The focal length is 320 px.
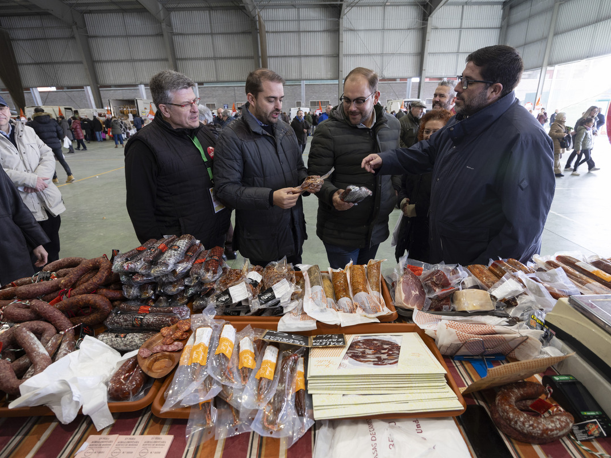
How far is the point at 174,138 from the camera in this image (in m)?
2.20

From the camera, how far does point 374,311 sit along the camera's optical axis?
1.38 meters

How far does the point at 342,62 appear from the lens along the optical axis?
20609mm

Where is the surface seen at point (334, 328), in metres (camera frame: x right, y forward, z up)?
(0.12, 1.33, -0.42)

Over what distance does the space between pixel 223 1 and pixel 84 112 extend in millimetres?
10720

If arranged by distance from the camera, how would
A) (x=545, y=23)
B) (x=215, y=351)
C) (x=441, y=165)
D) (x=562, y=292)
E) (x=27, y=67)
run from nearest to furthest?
(x=215, y=351)
(x=562, y=292)
(x=441, y=165)
(x=545, y=23)
(x=27, y=67)

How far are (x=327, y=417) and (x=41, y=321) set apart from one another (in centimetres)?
123

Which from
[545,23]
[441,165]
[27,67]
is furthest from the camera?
[27,67]

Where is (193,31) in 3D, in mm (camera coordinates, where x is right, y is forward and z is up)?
(-7108, 20362, 12544)

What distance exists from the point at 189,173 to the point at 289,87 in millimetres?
22298

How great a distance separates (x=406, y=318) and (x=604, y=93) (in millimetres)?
22446

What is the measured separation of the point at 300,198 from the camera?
8.36 feet

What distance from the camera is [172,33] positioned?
20.2m

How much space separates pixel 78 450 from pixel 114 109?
25674 millimetres

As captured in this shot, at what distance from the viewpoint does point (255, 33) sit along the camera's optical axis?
1996 centimetres

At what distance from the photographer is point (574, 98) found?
17928 mm

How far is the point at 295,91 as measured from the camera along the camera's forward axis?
2268 cm

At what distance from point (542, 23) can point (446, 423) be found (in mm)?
23610

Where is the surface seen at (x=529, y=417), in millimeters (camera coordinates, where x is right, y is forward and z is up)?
(682, 938, -573)

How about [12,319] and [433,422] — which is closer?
[433,422]

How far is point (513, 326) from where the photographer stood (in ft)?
4.11

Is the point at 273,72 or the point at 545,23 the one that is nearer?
the point at 273,72

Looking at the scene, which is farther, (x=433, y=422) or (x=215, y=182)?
(x=215, y=182)
